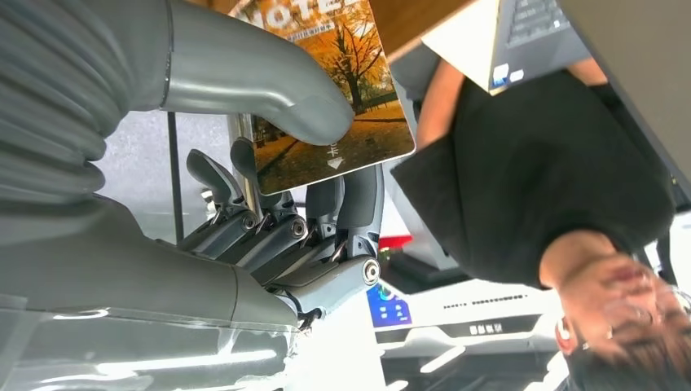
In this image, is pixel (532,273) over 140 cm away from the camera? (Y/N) N.
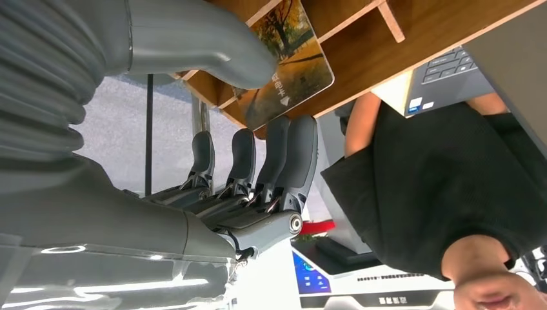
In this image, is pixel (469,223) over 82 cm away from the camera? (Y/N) N.
